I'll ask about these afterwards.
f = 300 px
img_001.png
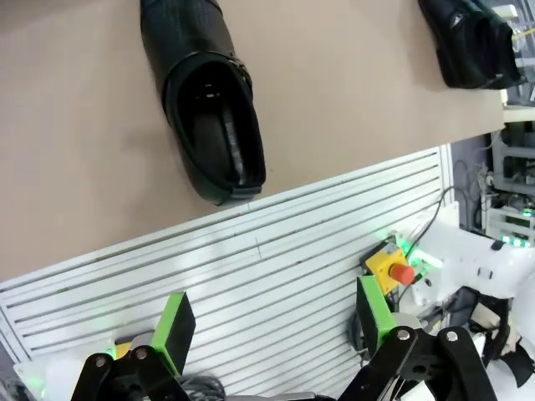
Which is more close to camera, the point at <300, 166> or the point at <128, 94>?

point at <128, 94>

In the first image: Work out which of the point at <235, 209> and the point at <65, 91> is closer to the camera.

point at <65, 91>

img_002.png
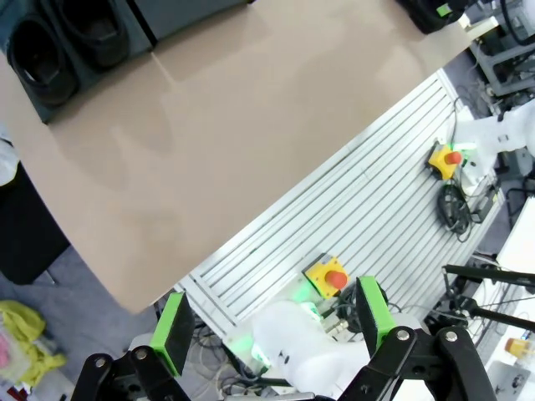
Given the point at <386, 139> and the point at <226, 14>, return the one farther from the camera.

point at <386, 139>

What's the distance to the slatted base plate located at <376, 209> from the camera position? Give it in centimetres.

76.5

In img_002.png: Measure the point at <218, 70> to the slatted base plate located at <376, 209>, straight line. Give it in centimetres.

52.0

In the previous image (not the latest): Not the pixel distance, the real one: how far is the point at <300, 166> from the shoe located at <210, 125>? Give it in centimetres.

14.0

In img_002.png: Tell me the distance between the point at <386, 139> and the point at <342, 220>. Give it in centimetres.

26.1

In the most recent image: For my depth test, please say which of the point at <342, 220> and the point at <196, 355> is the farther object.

point at <196, 355>

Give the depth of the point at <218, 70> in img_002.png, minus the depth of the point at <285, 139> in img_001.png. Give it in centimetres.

15.7

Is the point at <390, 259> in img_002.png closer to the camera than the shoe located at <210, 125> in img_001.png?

No

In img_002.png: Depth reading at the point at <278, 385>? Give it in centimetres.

61.2

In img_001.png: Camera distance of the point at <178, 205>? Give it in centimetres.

31.4

